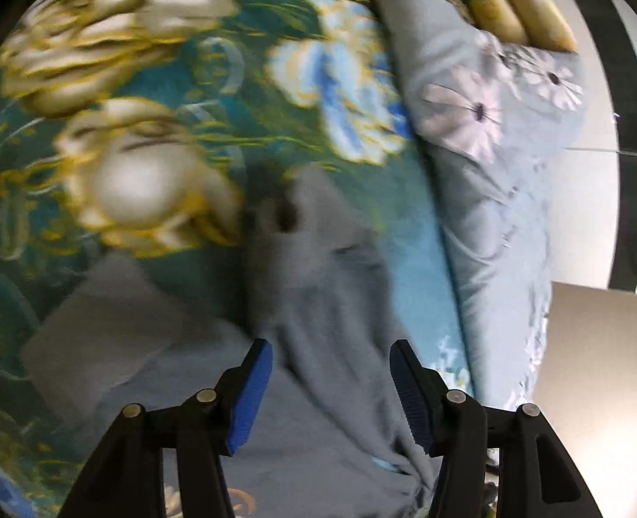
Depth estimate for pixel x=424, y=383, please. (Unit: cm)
8 cm
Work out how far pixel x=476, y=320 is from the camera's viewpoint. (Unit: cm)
34 cm
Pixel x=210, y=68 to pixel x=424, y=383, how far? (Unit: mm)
223 mm
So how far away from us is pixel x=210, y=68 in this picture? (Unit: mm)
146 mm
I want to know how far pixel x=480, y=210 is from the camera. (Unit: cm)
28 cm
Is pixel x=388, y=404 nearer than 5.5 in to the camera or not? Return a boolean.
false
